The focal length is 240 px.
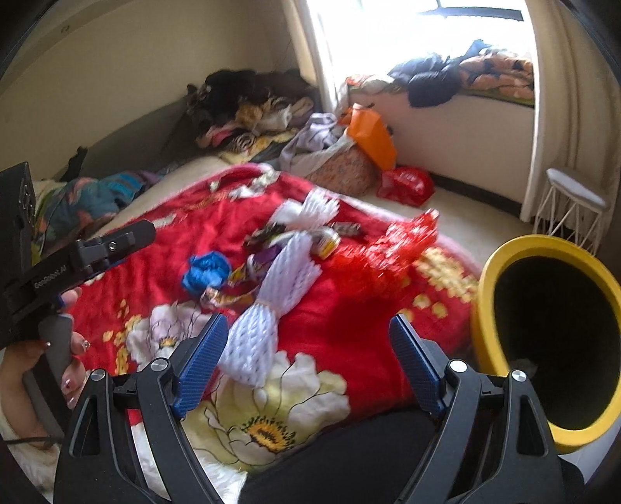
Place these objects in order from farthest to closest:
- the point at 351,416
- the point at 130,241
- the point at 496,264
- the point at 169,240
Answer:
the point at 169,240 → the point at 496,264 → the point at 351,416 → the point at 130,241

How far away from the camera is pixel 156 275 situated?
33.0 centimetres

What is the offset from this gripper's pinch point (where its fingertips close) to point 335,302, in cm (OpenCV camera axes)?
(2.5, 1.1, 10.2)

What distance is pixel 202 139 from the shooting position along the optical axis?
62.48 inches

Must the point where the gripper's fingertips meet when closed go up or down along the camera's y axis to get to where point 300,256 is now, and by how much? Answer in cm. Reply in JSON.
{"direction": "up", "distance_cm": 3.5}

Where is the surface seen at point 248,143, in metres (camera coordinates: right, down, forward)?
(-0.430, -0.798, 1.532)

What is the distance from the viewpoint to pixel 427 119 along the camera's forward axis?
115.4 cm

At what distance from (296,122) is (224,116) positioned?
1.747 feet

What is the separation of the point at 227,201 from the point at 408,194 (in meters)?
1.11

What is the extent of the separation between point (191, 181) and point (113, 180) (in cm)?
73.8

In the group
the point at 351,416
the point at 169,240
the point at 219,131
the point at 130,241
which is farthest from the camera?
the point at 219,131

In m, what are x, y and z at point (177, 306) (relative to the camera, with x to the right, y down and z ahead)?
(-0.168, 0.066, 0.265)

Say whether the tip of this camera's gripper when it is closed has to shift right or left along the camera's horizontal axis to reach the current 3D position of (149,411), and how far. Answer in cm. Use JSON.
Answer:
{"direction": "left", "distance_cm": 4.9}

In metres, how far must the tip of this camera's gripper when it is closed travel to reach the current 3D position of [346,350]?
0.09

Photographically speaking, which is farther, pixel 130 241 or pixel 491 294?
pixel 491 294

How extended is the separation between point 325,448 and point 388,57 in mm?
2128

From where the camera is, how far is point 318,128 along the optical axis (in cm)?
132.6

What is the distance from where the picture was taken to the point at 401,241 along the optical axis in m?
0.24

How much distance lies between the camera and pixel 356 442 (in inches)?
5.65

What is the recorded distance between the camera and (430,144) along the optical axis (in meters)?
1.24

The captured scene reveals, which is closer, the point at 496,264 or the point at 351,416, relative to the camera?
the point at 351,416

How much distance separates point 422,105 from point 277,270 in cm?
144.8

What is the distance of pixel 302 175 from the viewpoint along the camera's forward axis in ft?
4.73

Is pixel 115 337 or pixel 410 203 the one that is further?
pixel 410 203

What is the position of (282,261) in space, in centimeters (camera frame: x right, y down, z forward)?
(-2.6, 0.7, 23.0)

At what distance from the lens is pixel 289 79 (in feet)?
4.95

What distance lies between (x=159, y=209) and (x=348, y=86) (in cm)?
163.0
